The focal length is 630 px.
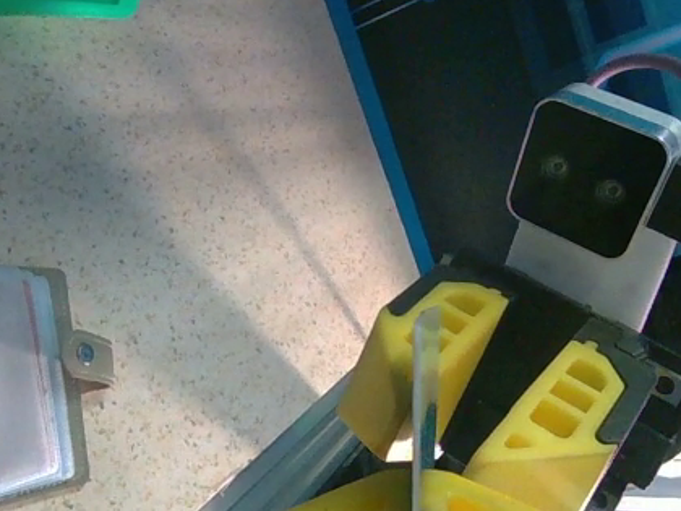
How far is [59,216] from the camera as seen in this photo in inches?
13.27

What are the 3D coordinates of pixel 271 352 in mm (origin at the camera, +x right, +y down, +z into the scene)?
(-48, 69, 451)

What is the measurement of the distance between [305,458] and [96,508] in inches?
6.48

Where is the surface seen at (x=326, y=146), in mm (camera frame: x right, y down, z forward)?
(-12, -102, 602)

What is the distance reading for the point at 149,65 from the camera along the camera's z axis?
425 millimetres

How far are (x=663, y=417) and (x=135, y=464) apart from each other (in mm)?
259

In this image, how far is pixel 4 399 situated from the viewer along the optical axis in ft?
0.90

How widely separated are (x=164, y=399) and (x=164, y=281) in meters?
0.07

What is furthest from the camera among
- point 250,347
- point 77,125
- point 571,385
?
point 250,347

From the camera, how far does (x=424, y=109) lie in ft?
2.44

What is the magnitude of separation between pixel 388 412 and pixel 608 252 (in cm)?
9.4

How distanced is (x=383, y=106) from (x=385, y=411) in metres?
0.66

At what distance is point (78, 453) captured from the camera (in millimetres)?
307

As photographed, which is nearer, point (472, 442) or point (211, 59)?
point (472, 442)

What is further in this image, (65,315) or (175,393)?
(175,393)

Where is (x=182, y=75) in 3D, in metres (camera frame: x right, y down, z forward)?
(-0.108, -0.123, 0.450)

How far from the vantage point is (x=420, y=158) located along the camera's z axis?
75.9 cm

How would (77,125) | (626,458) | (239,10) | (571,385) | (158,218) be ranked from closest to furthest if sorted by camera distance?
1. (571,385)
2. (626,458)
3. (77,125)
4. (158,218)
5. (239,10)

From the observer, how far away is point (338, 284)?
1.816 ft

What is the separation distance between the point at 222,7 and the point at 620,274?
42.1 cm

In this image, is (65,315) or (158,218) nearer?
(65,315)

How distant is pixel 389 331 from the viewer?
163 millimetres

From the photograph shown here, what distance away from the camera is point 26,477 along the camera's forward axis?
274 mm
